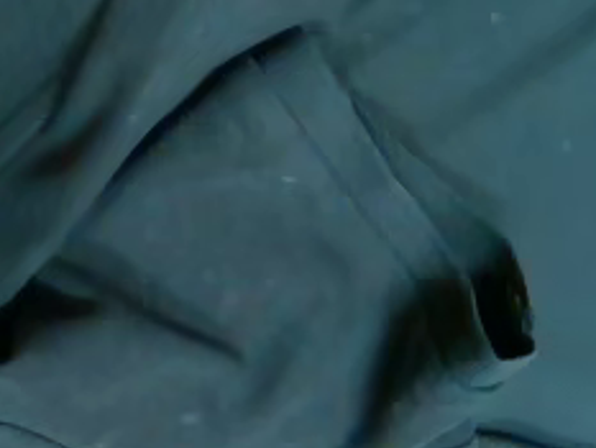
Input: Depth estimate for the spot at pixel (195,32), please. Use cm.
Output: 21.8 cm
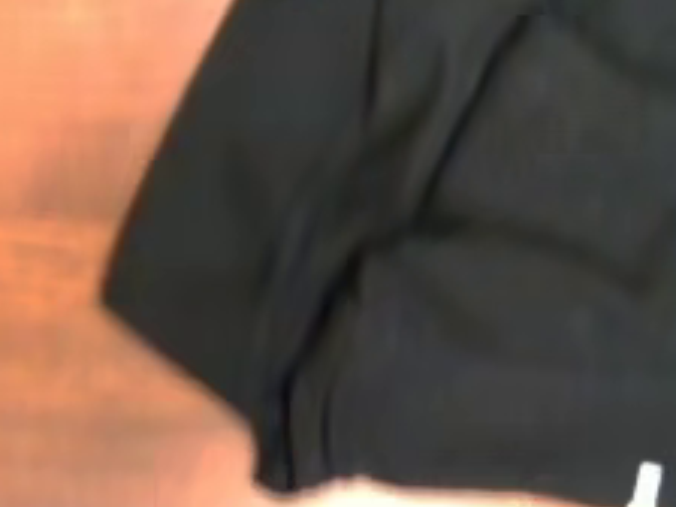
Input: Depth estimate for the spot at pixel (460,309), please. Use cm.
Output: 38.1 cm
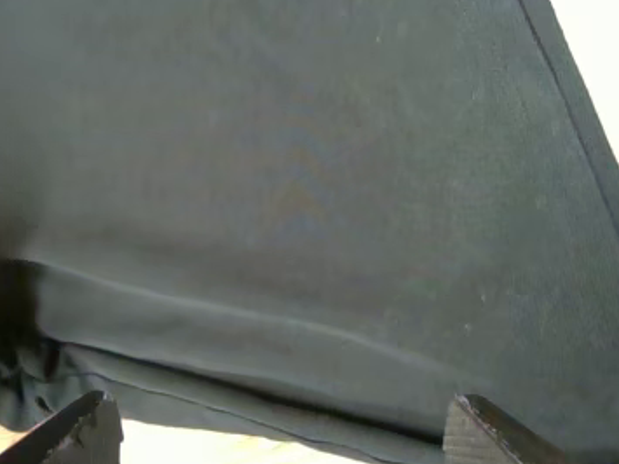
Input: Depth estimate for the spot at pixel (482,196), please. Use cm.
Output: 22.8 cm
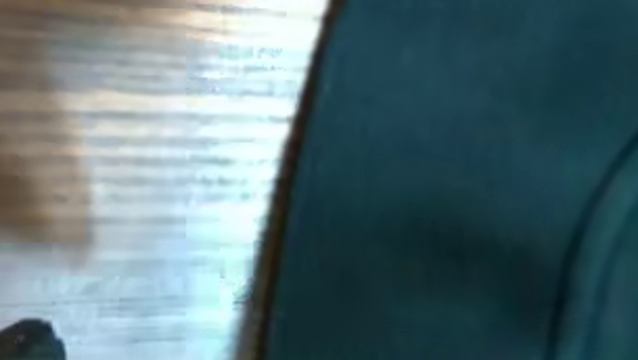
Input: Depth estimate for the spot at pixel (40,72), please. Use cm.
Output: 9.9 cm
